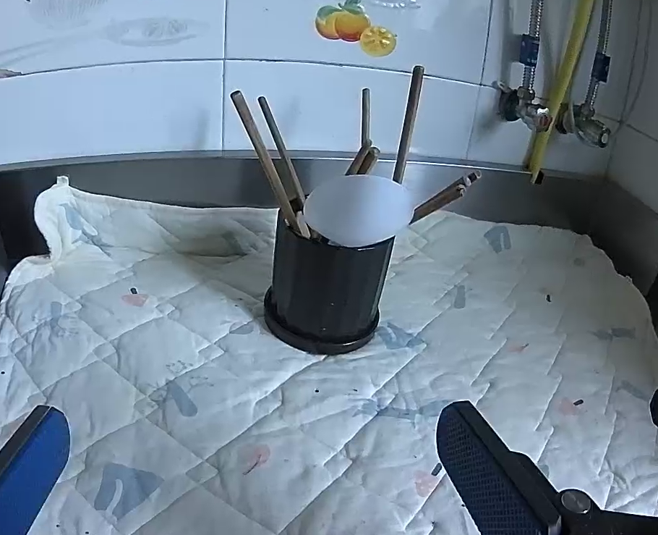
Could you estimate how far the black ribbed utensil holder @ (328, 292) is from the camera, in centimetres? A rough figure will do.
About 38 centimetres
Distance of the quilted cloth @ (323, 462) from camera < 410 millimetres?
Yep
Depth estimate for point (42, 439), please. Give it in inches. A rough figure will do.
About 3 inches
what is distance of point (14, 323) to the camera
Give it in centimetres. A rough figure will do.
About 36 centimetres
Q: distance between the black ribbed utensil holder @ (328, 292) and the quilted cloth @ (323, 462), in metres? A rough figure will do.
About 0.14 metres
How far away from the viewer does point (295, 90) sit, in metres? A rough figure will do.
About 0.49 metres
